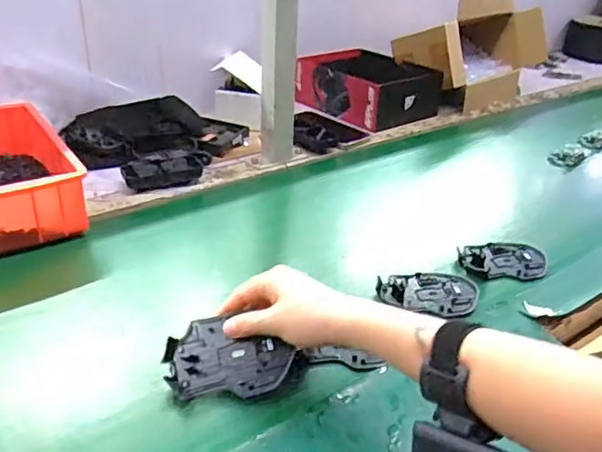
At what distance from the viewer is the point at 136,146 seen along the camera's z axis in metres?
0.872

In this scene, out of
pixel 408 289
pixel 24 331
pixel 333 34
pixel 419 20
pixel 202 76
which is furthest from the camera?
pixel 333 34

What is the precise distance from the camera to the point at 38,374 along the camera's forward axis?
0.510 m

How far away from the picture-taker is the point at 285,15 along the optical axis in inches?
30.91

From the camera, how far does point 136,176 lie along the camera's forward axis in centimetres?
78.7

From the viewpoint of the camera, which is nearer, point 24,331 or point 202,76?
point 24,331

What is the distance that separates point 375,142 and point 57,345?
0.633 m

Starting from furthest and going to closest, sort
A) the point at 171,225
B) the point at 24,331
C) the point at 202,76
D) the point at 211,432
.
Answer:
the point at 202,76 > the point at 171,225 > the point at 24,331 > the point at 211,432

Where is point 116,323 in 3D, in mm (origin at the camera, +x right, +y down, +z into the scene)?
(-190, 100, 581)

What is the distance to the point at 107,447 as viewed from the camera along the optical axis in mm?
453

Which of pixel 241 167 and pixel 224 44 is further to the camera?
pixel 224 44

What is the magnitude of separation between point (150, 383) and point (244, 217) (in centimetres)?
32.5

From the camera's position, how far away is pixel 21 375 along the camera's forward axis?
0.508m

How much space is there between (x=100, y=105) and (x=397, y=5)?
174.3 centimetres

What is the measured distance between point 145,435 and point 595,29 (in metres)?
1.689

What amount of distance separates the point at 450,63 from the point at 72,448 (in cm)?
93.6

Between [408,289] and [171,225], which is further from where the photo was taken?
[171,225]

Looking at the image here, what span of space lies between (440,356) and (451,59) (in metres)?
0.840

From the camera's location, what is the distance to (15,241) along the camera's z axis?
651mm

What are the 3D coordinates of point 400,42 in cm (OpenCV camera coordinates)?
(21.5, -39.5, 121.2)

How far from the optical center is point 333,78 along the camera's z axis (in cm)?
111.0

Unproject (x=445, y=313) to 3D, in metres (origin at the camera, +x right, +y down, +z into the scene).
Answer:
(0.159, 0.096, 0.621)

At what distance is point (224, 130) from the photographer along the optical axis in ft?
3.162
